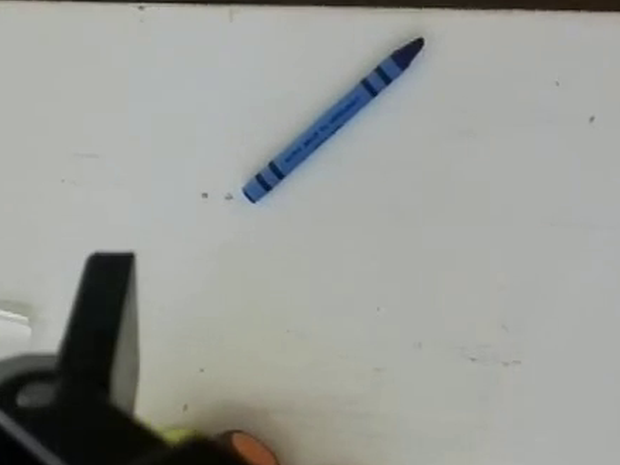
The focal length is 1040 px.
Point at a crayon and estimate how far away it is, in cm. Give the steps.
Pixel: (332, 123)
Opposite edges: (244, 198), (422, 39)
Span in pixels = √((422 - 244)² + (198 - 39)²) = 239 px
True span ≈ 8.7 cm
Depth = focal length · true span / span in pixels = 1040 · 8.7 / 239 = 37.9 cm
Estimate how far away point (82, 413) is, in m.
0.112
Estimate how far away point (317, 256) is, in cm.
39.0
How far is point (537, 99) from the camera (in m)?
0.374
